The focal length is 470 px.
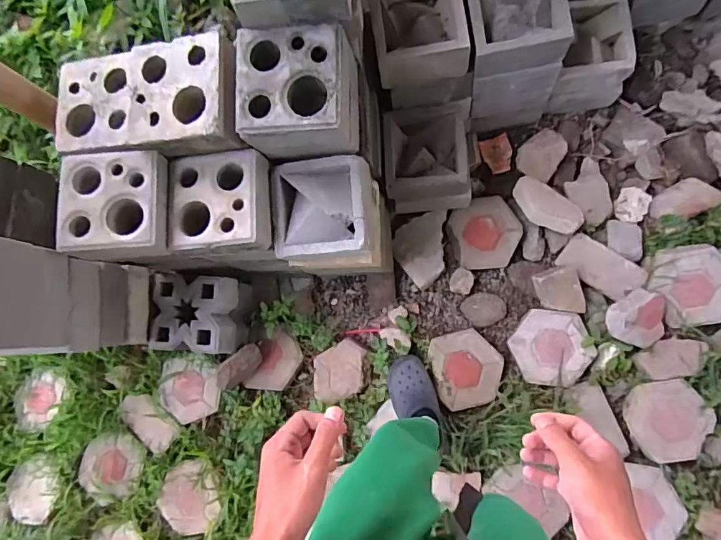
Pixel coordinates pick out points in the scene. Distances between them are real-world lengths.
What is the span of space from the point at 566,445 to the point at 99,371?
137.5 centimetres

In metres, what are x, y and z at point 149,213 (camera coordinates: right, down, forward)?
(-0.417, -0.112, 0.937)

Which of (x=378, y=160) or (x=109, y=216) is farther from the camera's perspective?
(x=378, y=160)

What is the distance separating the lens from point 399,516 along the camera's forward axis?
0.577 m

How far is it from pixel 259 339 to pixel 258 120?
710 millimetres

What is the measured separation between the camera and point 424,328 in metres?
1.335

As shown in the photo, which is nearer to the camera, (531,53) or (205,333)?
(531,53)

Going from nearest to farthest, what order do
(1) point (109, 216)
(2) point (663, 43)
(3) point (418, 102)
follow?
(1) point (109, 216), (3) point (418, 102), (2) point (663, 43)

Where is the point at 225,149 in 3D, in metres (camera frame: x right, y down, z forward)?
(-0.273, -0.243, 0.953)

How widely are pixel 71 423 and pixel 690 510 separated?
1.643 m

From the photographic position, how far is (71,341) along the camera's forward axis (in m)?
1.008

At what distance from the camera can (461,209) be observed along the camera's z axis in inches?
51.24

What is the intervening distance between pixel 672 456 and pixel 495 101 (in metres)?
0.997

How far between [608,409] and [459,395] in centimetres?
37.6

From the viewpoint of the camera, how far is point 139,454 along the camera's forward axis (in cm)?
136.6

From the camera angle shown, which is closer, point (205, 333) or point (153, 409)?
point (205, 333)

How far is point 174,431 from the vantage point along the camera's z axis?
136.6 cm

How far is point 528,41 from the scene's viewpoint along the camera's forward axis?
100.1cm

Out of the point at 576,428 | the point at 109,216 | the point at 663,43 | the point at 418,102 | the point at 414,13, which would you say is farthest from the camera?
the point at 663,43

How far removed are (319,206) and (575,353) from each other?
0.770 m

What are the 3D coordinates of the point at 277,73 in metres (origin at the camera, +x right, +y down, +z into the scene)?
(-0.151, -0.357, 0.858)

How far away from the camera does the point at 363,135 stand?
1.022m

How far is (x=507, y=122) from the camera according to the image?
51.05 inches
